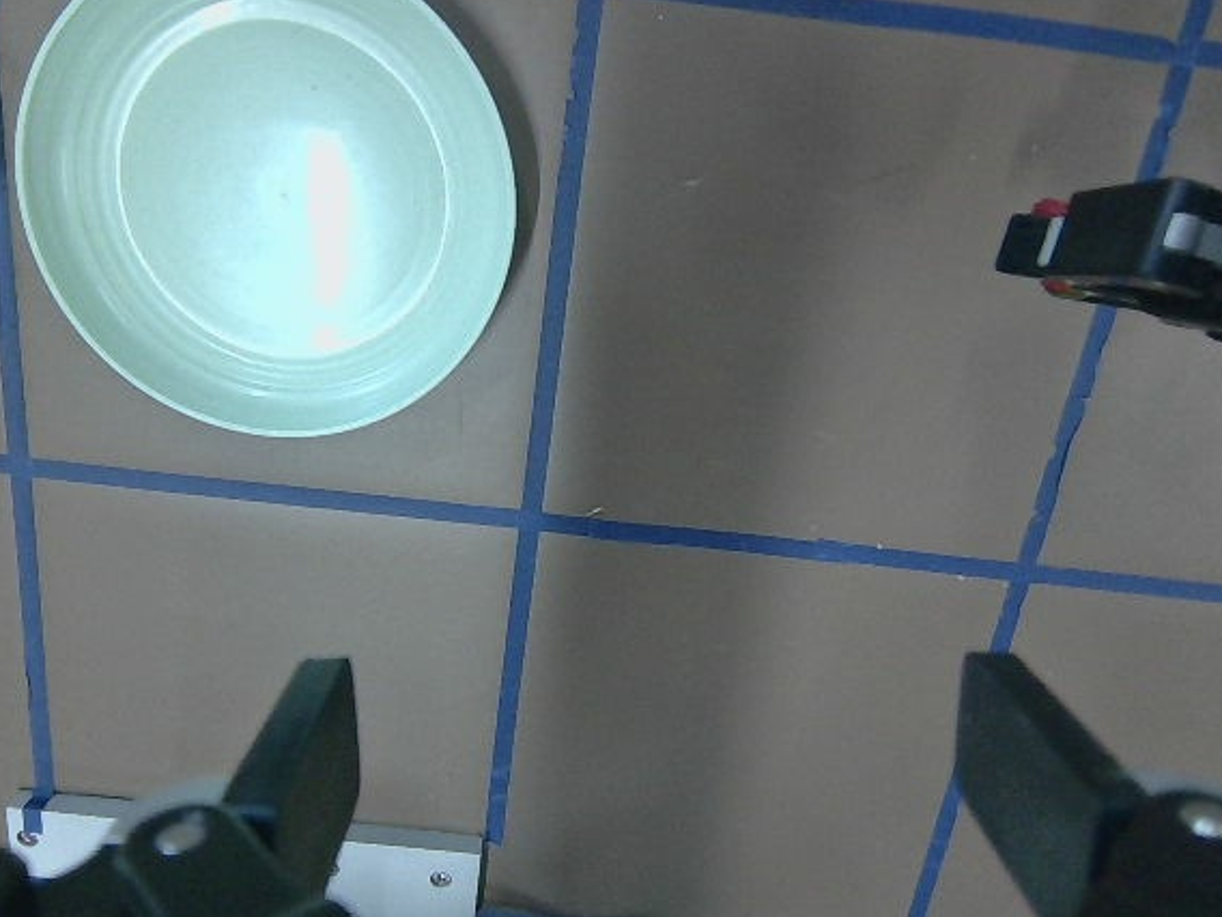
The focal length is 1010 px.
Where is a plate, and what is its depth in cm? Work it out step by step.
Position in the image: (267, 171)
Opposite edges: (96, 350), (434, 12)
Size in the image = √((434 − 96)² + (350 − 12)²) = 478 px
Physical size ≈ 19.6 cm
Depth = focal length × physical size / size in the image = 1010 × 19.6 / 478 = 41.4 cm
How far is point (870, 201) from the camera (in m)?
0.420
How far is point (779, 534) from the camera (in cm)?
47.4
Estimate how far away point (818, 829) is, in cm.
53.6
